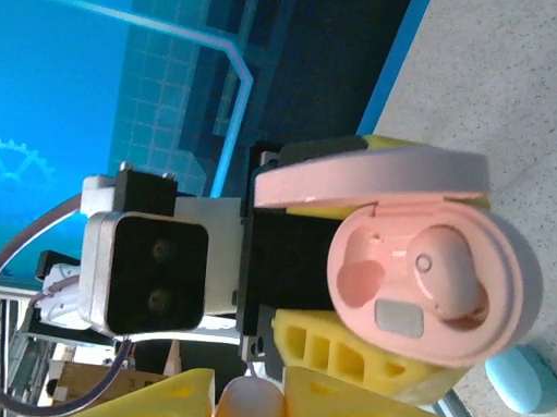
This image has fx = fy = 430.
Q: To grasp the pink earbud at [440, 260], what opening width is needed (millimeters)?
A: 12mm
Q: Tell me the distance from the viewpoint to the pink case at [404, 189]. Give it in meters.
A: 0.077m
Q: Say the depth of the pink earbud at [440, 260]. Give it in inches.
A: 3.7in
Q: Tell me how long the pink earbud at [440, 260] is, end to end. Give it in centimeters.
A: 2.1cm
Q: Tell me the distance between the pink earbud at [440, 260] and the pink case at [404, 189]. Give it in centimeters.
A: 2.7cm
